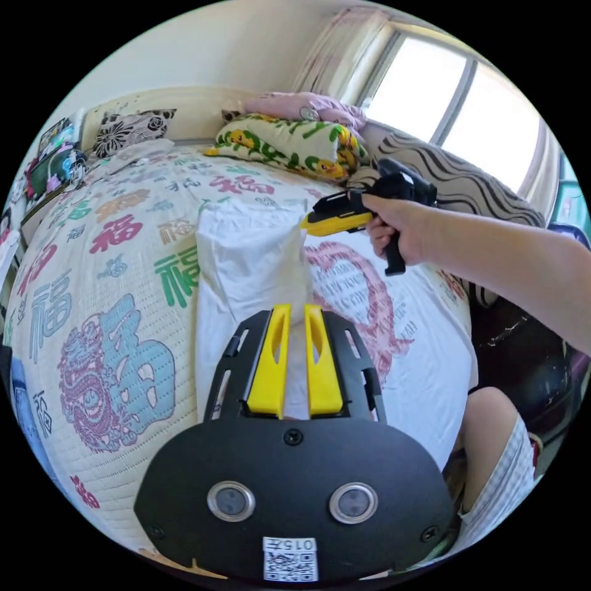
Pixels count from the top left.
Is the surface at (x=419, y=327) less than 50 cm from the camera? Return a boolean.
True
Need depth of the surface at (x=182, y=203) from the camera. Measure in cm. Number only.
30.9
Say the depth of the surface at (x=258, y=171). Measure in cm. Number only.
62.2
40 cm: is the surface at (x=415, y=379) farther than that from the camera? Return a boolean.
False
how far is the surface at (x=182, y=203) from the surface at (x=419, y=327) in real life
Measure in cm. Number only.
57.7
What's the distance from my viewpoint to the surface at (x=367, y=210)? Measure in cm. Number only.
18.6
